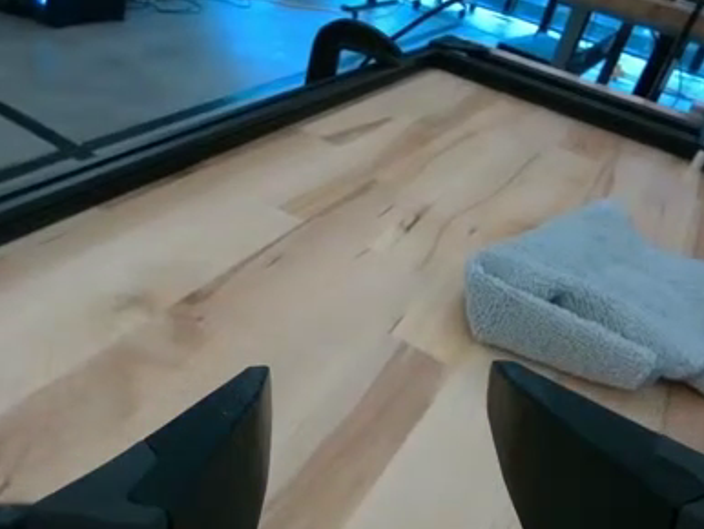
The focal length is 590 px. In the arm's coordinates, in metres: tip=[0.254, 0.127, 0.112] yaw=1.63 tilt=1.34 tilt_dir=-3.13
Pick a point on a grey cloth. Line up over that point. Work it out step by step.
Grey cloth: at (606, 307)
Going straight down, the gripper lands: below the image
Offset right in the image ≈ 0.153 m
Offset up in the image ≈ 0.165 m
Image right, in the arm's axes = (cos(yaw), sin(yaw)) = (cos(1.63), sin(1.63)) = (-0.059, 0.998)
Image up, in the arm's axes = (-sin(yaw), cos(yaw)) = (-0.998, -0.059)
Move = offset right * image right + offset up * image up = 0.153 * (-0.059, 0.998) + 0.165 * (-0.998, -0.059) = (-0.174, 0.143) m
Target = tip + move = (0.254, 0.127) + (-0.174, 0.143) = (0.080, 0.270) m
Length of the move = sqrt((-0.174)^2 + 0.143^2) = 0.225 m
Lined up before moving (within 0.02 m)? 0.225 >= 0.02, so no
